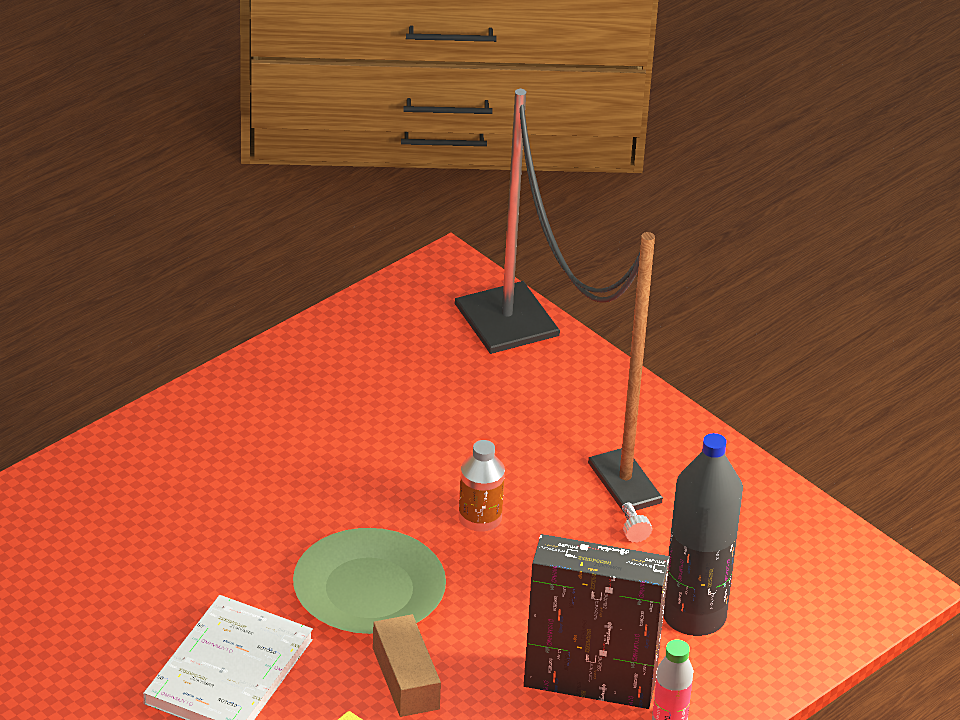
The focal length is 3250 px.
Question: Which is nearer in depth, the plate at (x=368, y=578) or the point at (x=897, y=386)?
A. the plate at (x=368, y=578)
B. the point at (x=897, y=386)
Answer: A

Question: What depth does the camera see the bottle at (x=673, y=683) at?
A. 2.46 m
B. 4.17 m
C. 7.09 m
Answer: B

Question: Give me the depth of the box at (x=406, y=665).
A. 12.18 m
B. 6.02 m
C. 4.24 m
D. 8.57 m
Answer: C

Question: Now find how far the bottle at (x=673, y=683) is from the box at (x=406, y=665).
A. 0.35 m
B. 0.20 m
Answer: A

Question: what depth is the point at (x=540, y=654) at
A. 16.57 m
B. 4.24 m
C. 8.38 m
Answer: B

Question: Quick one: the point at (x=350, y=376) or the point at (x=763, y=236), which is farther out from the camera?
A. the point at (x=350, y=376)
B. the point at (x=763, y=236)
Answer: B

